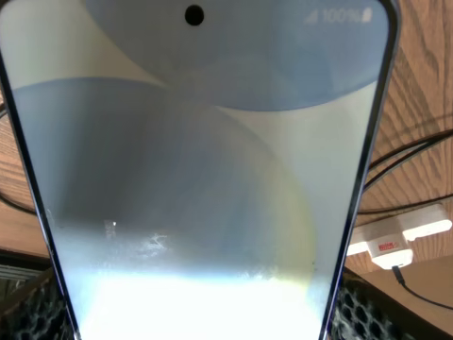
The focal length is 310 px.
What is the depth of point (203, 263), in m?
0.075
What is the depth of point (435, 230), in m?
0.418
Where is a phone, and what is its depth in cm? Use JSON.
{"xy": [192, 105], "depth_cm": 5.8}
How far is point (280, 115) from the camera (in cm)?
5.9
